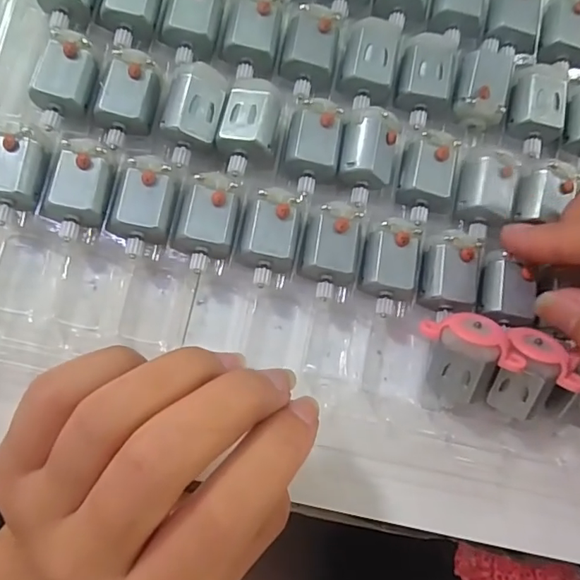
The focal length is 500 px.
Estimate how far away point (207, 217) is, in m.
0.169
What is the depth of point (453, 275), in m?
0.175
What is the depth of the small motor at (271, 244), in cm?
17.9
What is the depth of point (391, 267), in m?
0.174
